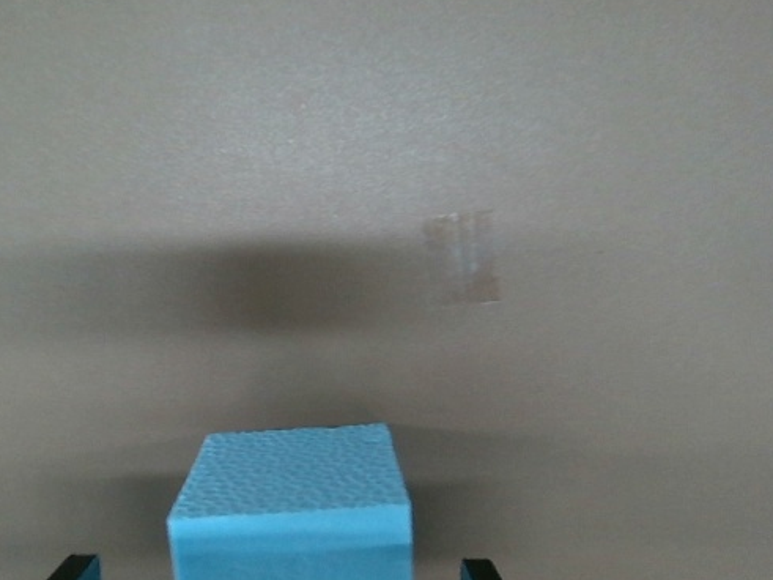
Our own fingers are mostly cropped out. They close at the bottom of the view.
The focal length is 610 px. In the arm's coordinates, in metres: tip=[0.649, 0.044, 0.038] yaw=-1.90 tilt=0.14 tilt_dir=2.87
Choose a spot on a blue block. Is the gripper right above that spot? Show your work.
Blue block: at (293, 577)
Spot straight below the gripper: (283, 570)
Offset right in the picture ~ 0.004 m
Offset up in the picture ~ 0.009 m
Picture right, in the arm's axes = (cos(yaw), sin(yaw)) = (cos(-1.90), sin(-1.90)) = (-0.323, -0.946)
Picture up, in the arm's axes = (-sin(yaw), cos(yaw)) = (0.946, -0.323)
Move = offset right * picture right + offset up * picture up = 0.004 * (-0.323, -0.946) + 0.009 * (0.946, -0.323) = (0.007, -0.007) m
Goal = tip + move = (0.649, 0.044) + (0.007, -0.007) = (0.656, 0.037) m
Length of the move = sqrt(0.007**2 + (-0.007)**2) = 0.010 m
Lined up (within 0.02 m)? 0.010 < 0.02, so yes
